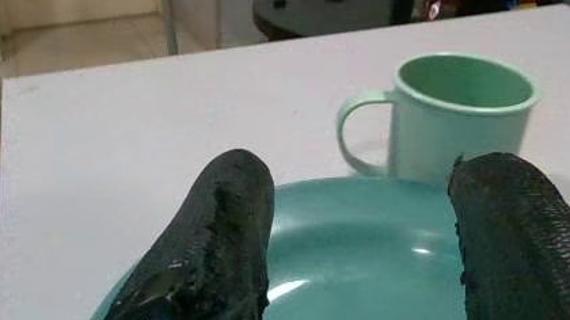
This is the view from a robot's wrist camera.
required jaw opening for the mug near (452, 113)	10 cm
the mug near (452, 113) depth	28 cm
